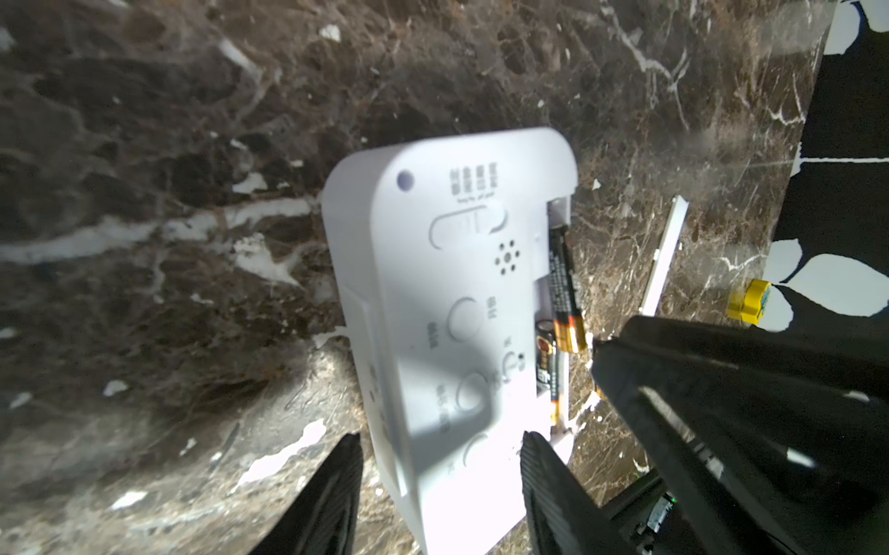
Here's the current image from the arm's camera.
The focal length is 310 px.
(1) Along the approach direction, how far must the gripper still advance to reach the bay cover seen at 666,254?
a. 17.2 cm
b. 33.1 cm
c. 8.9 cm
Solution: a. 17.2 cm
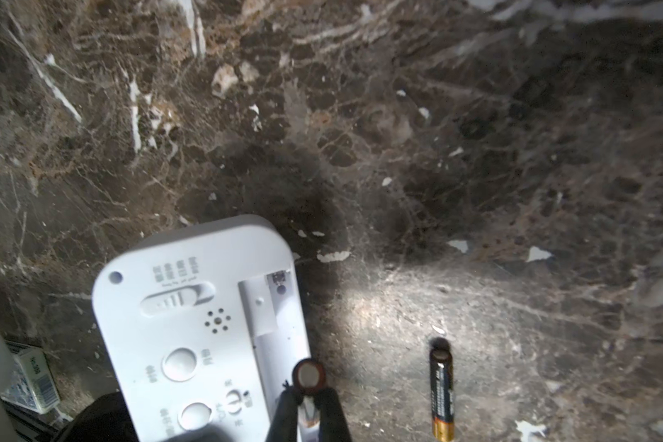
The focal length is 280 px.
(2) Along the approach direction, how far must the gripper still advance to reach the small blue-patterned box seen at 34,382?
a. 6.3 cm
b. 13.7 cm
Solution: b. 13.7 cm
